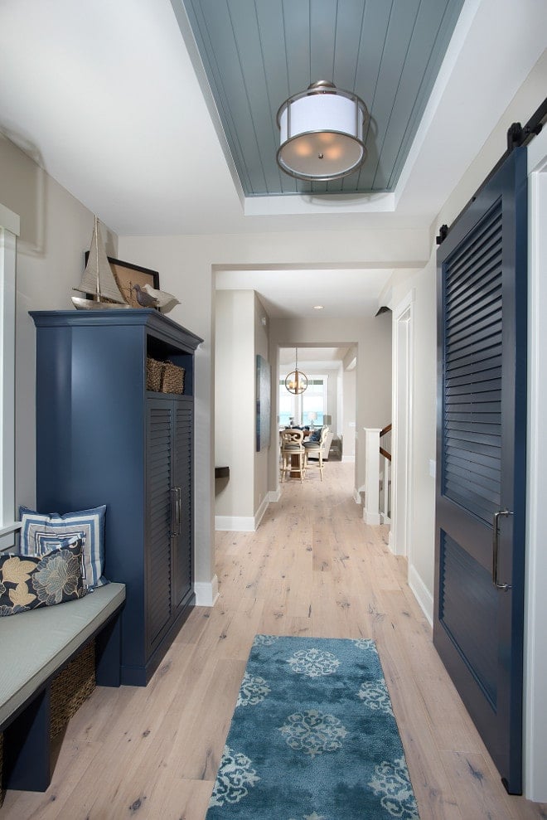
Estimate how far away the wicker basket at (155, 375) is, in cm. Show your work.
Edge pixels: (154, 358), (153, 392)
Actual size ≈ 17.7 cm
Size in pixels = √((154 − 153)² + (392 − 358)²) = 34 px
Focal length ≈ 450 px
Distance = focal length × actual size / size in pixels = 450 × 17.7 / 34 = 234.3 cm
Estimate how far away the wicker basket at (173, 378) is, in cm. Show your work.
Edge pixels: (172, 363), (172, 394)
Actual size ≈ 18.3 cm
Size in pixels = 394 − 363 = 31 px
Distance = focal length × actual size / size in pixels = 450 × 18.3 / 31 = 265.6 cm
